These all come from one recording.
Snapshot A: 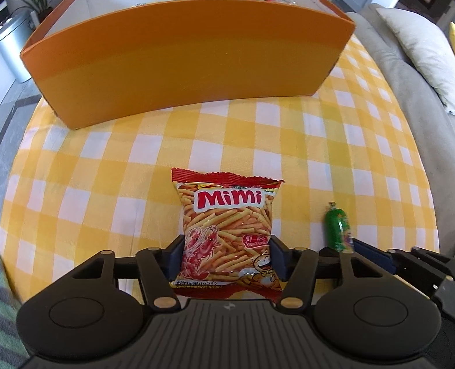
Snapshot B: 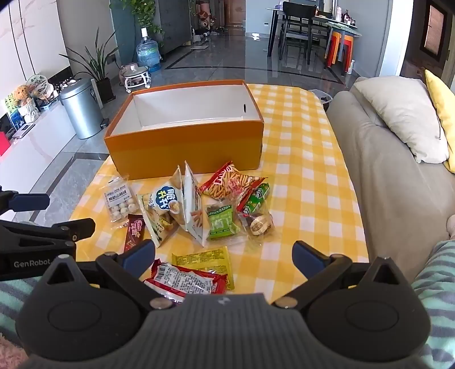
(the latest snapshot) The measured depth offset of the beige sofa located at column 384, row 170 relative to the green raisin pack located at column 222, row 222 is 14.6 centimeters.
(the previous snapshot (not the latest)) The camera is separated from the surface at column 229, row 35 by 13.7 centimeters.
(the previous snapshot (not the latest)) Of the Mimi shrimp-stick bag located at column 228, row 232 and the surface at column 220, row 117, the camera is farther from the surface at column 220, row 117.
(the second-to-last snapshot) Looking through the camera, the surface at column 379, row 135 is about 23.0 centimeters away.
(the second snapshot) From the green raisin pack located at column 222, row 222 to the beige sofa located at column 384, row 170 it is 48.0 centimeters.
